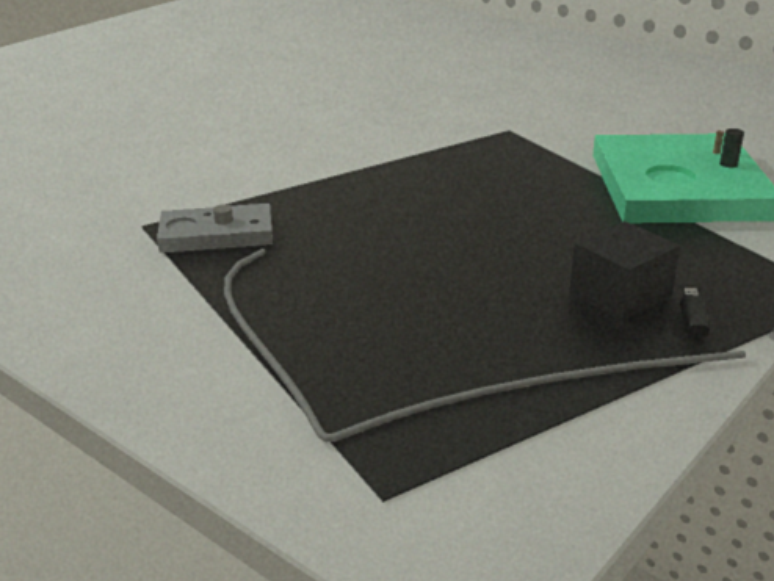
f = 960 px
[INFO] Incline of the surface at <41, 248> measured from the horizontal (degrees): 0 degrees
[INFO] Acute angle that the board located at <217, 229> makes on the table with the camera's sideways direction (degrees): 8 degrees
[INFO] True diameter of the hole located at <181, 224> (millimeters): 24 millimeters
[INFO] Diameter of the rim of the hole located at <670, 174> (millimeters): 39 millimeters
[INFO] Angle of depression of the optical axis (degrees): 31 degrees
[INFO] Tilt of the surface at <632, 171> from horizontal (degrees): 0 degrees
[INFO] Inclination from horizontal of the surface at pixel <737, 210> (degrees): 90 degrees
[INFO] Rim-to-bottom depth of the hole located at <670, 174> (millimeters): 5 millimeters
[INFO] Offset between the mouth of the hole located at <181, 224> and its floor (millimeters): 3 millimeters
